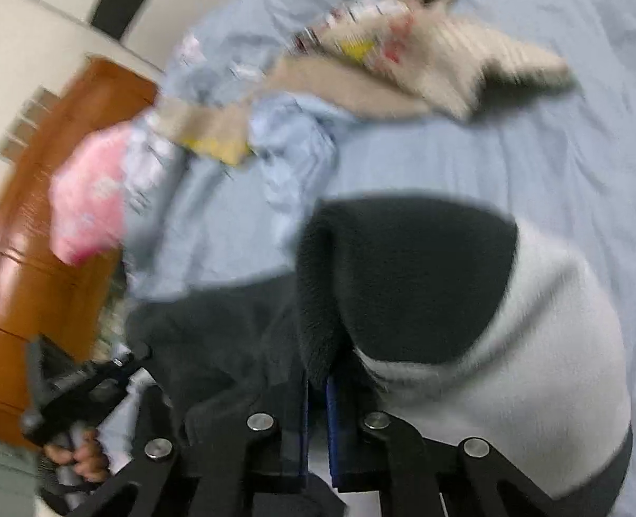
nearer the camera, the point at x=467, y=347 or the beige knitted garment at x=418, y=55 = The point at x=467, y=347
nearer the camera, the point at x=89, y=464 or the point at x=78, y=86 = The point at x=89, y=464
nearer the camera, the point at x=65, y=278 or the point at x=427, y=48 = The point at x=427, y=48
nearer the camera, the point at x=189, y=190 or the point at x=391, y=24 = The point at x=391, y=24
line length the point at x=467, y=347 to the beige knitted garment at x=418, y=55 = 25 cm
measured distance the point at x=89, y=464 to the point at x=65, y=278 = 105 cm
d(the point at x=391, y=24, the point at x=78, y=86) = 154 cm
